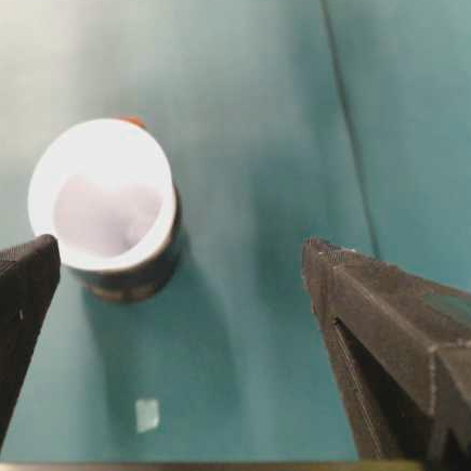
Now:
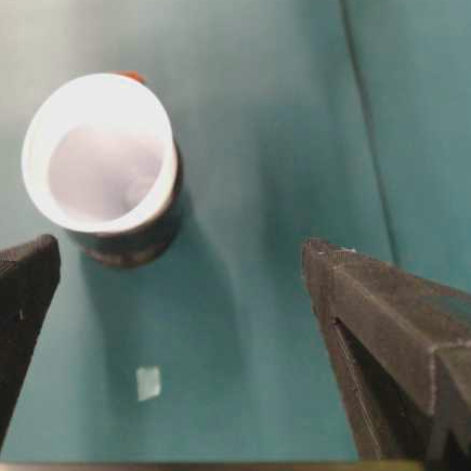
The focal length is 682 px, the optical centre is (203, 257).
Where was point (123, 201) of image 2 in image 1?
[125, 240]
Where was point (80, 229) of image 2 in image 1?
[82, 266]
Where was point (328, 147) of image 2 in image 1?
[320, 189]
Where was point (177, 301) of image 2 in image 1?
[175, 336]
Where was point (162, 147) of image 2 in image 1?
[162, 189]
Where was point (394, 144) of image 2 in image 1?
[383, 186]
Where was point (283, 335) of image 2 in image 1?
[277, 368]
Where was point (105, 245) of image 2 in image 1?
[106, 281]
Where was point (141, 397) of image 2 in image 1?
[140, 429]
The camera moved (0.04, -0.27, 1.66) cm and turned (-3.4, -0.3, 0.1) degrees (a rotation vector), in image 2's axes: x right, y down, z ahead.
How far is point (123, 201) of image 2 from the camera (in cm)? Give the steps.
Match in image 1: (125, 240)
Lens distortion: small
With the camera's turn undone = (125, 240) rotated by (3.4, 0.3, -0.1) degrees = (128, 200)
Parallax in x = 128 - 123 = 5 px, too small to triangulate
Depth ≈ 39.2 cm
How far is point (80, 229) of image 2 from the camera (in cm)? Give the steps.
Match in image 1: (82, 266)
Lens distortion: small
With the camera's turn undone = (82, 266) rotated by (3.4, 0.3, -0.1) degrees = (86, 226)
Parallax in x = 86 - 80 = 6 px, too small to triangulate
Depth ≈ 32.3 cm
